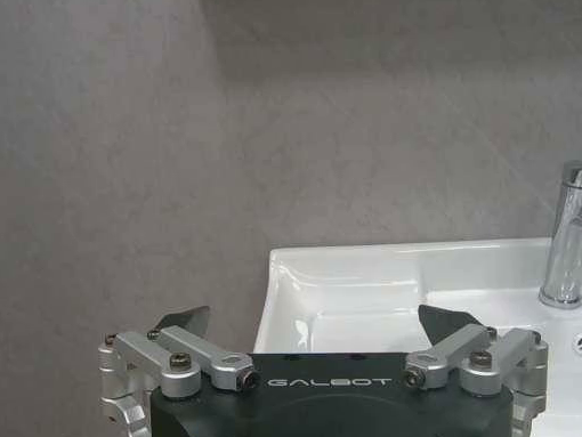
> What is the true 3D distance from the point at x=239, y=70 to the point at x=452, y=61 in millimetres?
281
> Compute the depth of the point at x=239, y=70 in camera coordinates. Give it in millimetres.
597
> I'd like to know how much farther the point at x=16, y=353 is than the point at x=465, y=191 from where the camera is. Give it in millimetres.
113
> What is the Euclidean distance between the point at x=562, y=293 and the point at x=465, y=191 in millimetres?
182
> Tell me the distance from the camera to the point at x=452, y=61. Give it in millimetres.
583
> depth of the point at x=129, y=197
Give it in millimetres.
657
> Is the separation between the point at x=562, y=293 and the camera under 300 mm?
No
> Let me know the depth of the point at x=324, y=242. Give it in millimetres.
663
